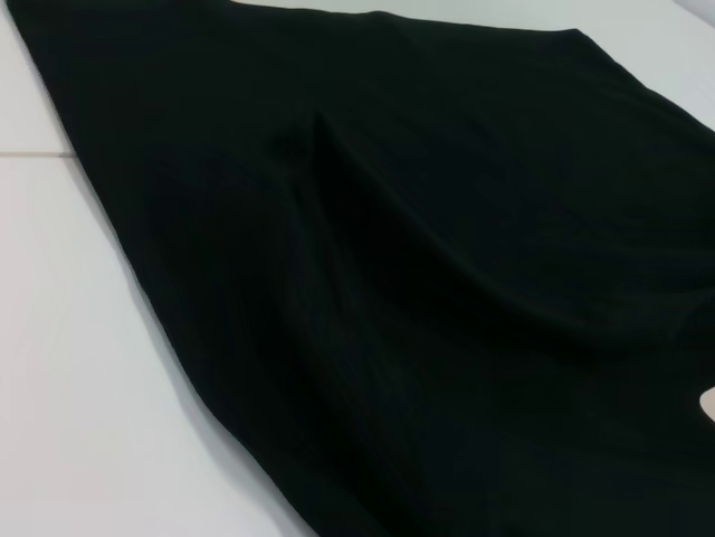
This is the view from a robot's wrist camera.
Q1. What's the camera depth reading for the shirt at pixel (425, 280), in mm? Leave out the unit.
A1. 317

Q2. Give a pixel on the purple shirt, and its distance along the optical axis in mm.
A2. not in view

